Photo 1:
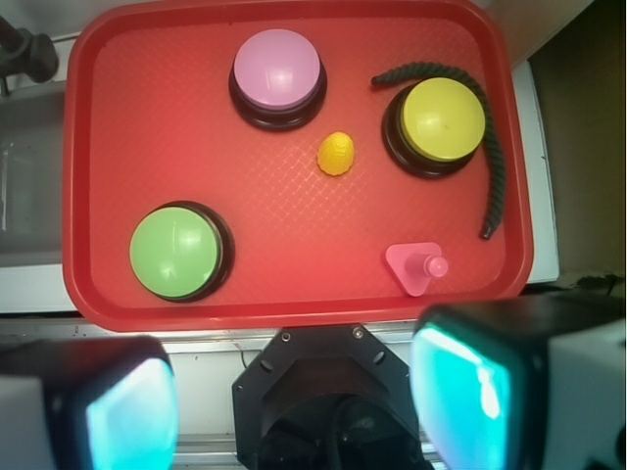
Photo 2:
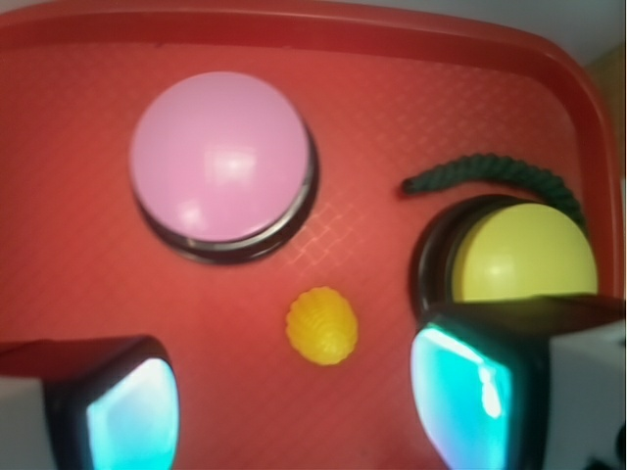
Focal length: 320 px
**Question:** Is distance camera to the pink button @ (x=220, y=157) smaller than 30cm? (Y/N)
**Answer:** Y

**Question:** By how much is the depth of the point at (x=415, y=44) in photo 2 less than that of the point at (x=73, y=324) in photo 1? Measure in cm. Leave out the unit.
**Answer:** 12.2

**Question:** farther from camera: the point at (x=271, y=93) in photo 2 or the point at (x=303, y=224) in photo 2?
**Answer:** point at (x=303, y=224) in photo 2

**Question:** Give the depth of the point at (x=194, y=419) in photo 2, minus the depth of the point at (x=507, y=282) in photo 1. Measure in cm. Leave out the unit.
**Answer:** -13.0

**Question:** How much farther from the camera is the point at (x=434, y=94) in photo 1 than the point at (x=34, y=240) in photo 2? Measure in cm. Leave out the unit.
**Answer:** 10.7

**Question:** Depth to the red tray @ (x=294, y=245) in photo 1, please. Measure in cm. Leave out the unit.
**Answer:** 28.5

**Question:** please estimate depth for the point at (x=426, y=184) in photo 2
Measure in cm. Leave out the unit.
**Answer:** 15.0

